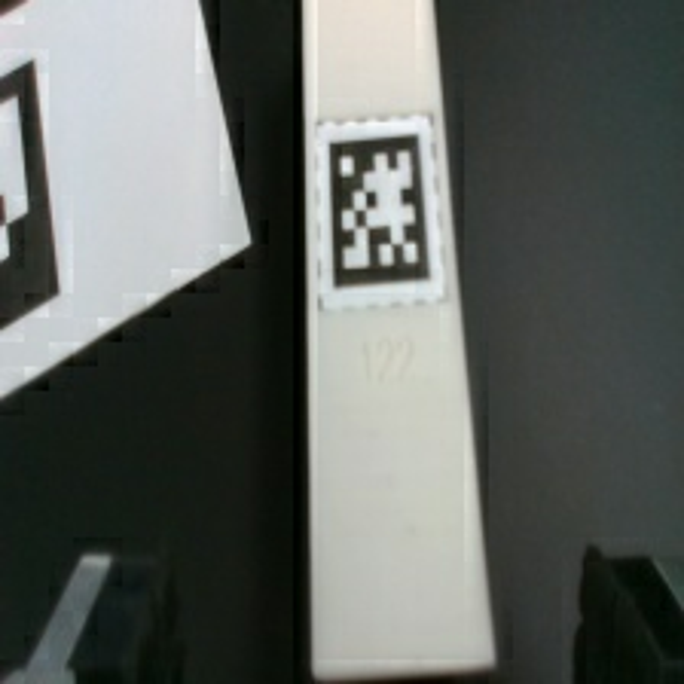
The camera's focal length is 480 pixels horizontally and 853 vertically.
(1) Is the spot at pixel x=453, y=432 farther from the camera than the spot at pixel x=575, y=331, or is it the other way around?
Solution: spot at pixel x=575, y=331
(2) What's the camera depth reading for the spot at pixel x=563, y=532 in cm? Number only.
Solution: 11.5
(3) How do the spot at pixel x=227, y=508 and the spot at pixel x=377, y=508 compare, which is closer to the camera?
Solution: spot at pixel x=377, y=508
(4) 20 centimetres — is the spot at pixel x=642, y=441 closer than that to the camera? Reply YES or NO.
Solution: YES
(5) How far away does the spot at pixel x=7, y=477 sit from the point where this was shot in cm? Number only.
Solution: 11.9
